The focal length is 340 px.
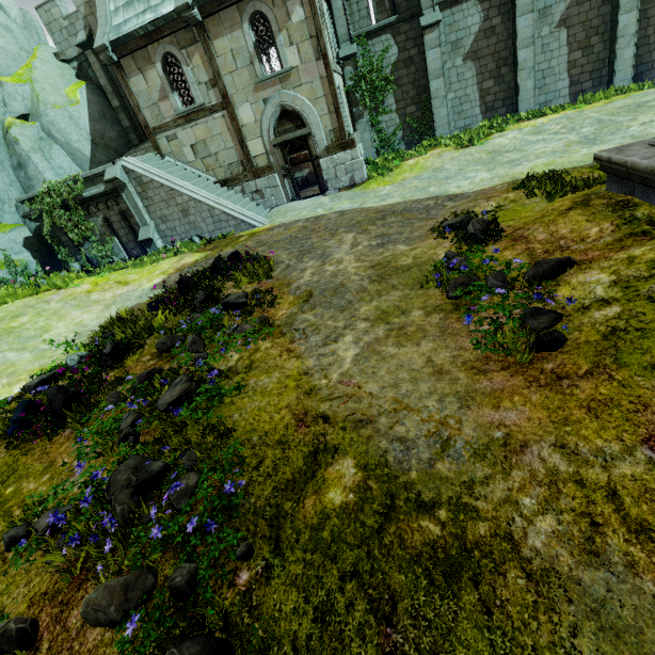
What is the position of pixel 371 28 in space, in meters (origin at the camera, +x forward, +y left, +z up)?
(15.38, -2.02, 13.65)

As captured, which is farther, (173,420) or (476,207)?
(476,207)

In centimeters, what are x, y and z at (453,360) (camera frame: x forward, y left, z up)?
(406, -150, -38)

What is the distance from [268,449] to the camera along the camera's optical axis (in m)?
3.73

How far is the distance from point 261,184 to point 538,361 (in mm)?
14355

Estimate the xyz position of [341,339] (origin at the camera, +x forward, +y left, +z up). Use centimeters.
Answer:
(512, -22, -18)

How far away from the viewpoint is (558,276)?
4.49 m

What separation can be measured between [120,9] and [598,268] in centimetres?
1870

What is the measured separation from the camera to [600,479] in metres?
2.49

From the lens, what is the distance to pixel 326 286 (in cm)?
693

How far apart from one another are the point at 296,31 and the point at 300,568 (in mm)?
15950

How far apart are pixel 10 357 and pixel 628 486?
38.1ft

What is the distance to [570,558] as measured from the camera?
7.28ft

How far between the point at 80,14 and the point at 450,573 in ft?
86.1

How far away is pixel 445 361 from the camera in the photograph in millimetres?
4087

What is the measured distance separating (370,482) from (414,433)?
2.14ft

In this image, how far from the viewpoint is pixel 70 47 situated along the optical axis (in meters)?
17.7

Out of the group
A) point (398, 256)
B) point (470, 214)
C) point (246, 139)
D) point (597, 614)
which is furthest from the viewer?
point (246, 139)

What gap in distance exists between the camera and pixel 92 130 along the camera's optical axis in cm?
1720

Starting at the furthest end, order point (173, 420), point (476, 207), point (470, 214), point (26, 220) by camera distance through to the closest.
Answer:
point (26, 220), point (476, 207), point (470, 214), point (173, 420)

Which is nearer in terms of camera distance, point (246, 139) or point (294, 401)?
point (294, 401)

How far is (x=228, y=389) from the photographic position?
4.58 meters
